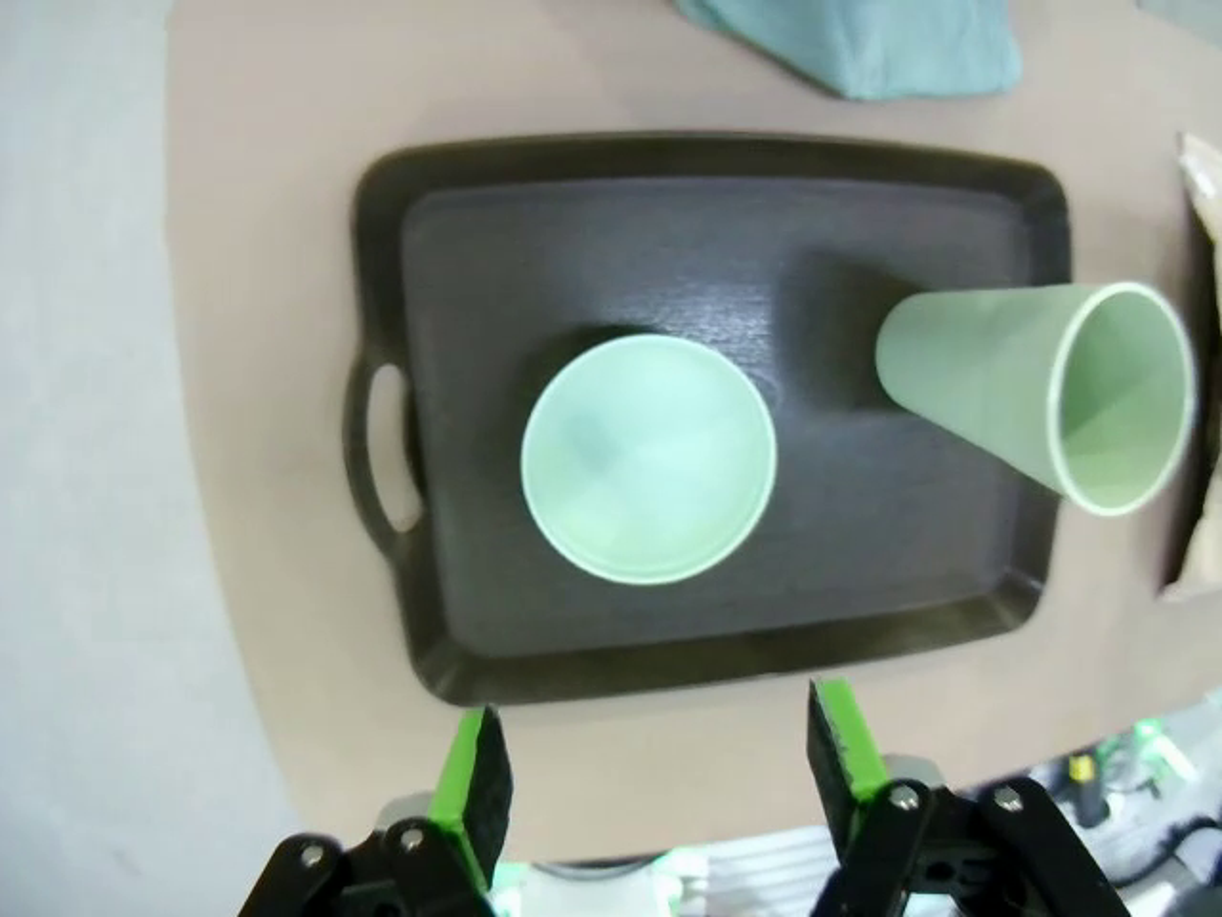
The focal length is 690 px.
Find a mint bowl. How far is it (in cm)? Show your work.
Pixel: (650, 461)
Endpoints: (520, 460), (776, 460)
Size in pixels = 776 - 520 = 256 px
Actual size: about 12.6 cm
Distance = focal length * actual size / size in pixels = 690 * 12.6 / 256 = 34.0 cm
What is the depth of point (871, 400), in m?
0.399
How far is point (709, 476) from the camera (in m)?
0.350
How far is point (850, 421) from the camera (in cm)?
39.9
